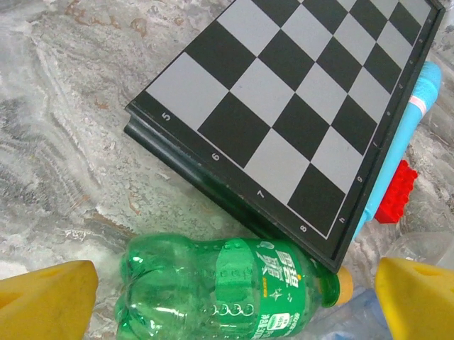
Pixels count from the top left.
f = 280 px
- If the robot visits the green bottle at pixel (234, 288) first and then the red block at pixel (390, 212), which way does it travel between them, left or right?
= right
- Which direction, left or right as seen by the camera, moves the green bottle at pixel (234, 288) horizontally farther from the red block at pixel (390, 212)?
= left
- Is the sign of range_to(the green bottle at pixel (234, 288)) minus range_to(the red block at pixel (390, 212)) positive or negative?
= negative
